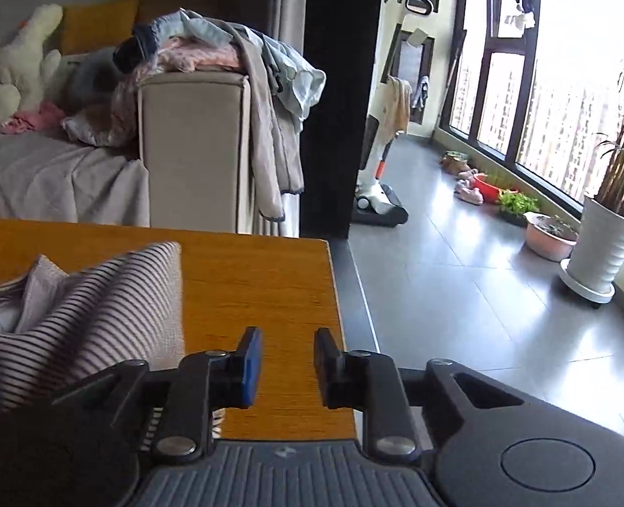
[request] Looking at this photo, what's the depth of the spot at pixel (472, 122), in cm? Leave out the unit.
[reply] 314.8
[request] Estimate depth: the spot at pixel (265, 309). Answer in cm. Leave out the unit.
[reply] 27.5
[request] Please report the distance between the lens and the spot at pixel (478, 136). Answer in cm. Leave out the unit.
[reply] 311.2
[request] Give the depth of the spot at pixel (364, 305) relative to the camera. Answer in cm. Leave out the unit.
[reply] 116.3
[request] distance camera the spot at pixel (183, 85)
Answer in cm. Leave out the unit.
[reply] 70.2
